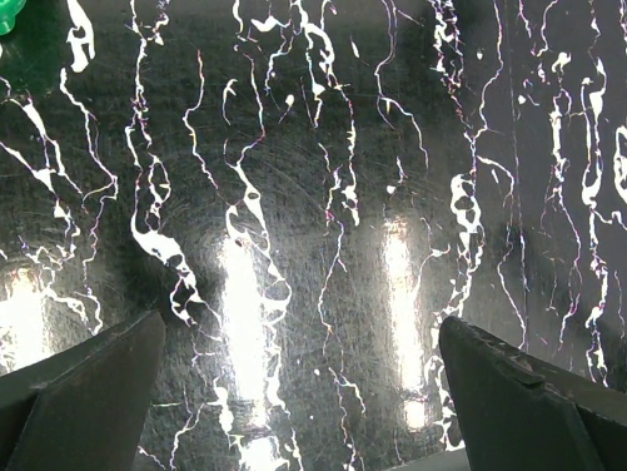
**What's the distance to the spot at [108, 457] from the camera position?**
roughly 10.5 cm

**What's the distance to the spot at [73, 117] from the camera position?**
roughly 26.8 cm

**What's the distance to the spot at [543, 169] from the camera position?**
roughly 38.9 cm

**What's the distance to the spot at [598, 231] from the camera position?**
roughly 41.0 cm

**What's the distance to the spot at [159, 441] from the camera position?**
roughly 28.0 cm

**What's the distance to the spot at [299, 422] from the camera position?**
roughly 31.2 cm

